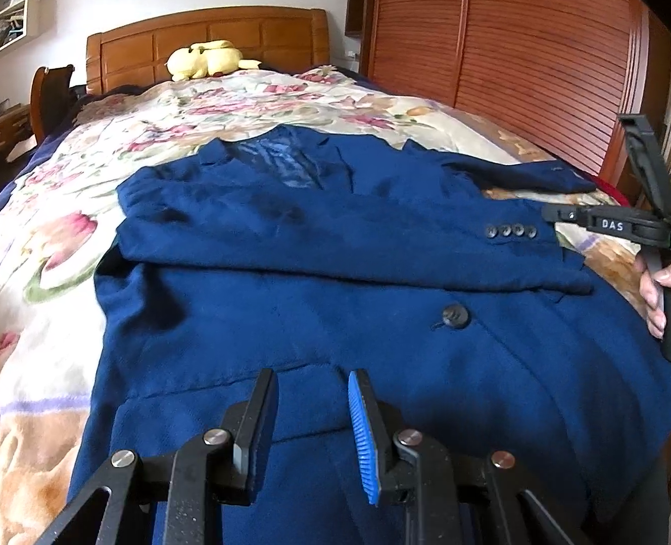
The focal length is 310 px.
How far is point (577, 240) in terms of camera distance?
382 millimetres

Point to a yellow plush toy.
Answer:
[205, 60]

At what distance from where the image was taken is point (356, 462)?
0.12 m

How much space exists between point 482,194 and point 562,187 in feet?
0.94

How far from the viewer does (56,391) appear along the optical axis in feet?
0.45

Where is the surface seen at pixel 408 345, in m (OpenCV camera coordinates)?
(0.044, 0.044, 0.181)

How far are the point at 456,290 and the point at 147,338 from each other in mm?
224

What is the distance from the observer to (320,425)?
0.438 feet

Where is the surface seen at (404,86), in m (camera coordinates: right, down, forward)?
(0.349, -0.910, 1.300)

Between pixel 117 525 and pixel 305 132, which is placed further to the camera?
pixel 305 132

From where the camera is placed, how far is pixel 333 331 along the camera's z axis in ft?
0.62

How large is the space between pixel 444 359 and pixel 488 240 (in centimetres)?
17.7

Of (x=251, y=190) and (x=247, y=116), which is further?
(x=247, y=116)

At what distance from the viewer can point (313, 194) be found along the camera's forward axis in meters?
0.35

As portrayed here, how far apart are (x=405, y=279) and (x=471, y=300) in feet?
0.17

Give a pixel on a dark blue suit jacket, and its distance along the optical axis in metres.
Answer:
(322, 277), 0.231 metres

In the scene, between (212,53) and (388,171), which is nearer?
(388,171)

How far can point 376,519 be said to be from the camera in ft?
0.31

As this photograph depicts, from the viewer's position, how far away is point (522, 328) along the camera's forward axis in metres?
0.19

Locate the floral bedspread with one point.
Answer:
(44, 247)
